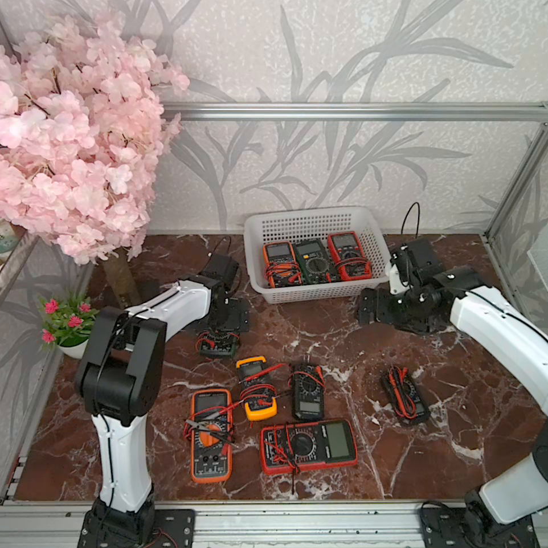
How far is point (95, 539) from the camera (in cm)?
73.8
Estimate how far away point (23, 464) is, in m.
0.840
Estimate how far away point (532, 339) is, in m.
0.509
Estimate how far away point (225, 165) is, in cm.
110.6
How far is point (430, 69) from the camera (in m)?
0.916
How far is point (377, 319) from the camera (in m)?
0.758
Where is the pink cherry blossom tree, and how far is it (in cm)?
(66, 133), 53.8 cm
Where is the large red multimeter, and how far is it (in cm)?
(285, 448), 81.1 cm
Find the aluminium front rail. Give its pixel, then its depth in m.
(377, 537), 0.752 m
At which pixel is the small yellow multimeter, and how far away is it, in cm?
(262, 404), 86.0 cm
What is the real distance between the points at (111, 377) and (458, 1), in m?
0.913
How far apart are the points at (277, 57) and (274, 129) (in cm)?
16.9
